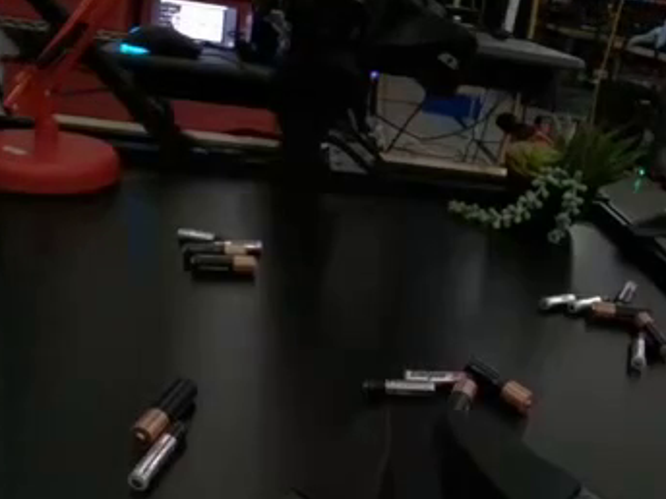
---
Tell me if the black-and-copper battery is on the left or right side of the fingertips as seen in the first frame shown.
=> Right
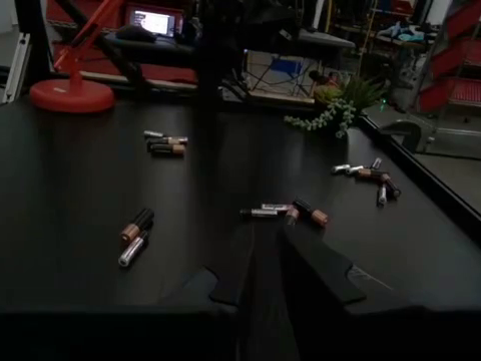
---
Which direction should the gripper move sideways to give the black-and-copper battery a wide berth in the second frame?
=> Left
